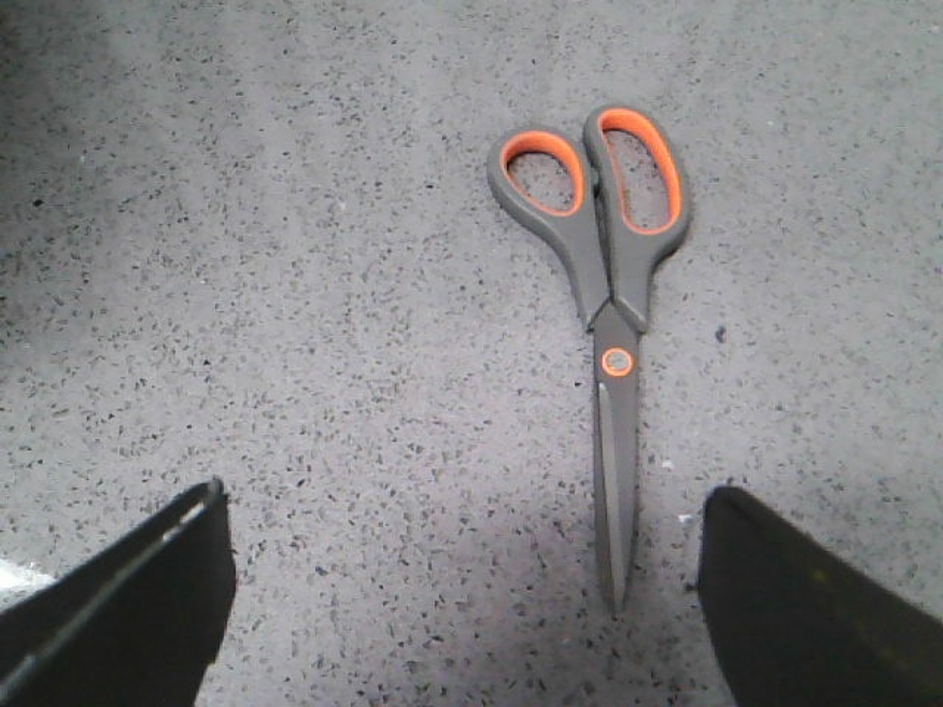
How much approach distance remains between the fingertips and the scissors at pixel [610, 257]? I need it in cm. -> 16.7
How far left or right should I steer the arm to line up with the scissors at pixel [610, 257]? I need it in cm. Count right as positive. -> 5.2
